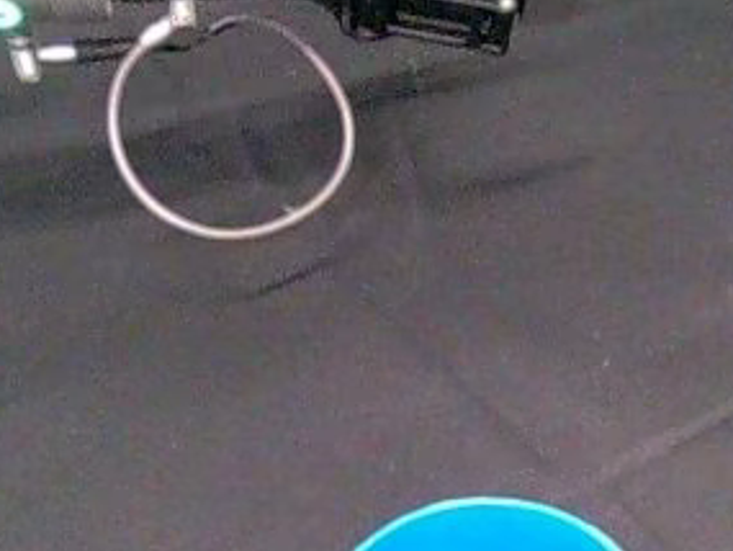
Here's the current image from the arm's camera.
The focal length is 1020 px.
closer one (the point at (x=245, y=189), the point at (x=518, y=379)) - the point at (x=518, y=379)
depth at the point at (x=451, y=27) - 33.5 centimetres
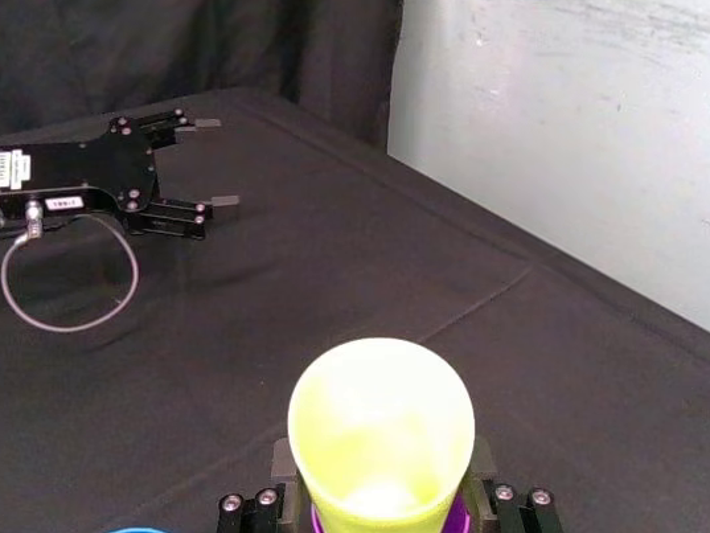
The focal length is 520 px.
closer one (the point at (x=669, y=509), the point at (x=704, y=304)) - the point at (x=669, y=509)
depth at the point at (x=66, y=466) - 30.3 centimetres
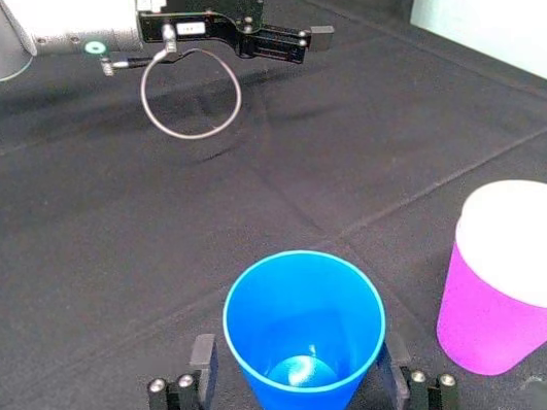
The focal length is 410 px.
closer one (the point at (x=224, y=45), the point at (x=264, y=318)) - the point at (x=264, y=318)
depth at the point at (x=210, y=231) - 30.9 centimetres
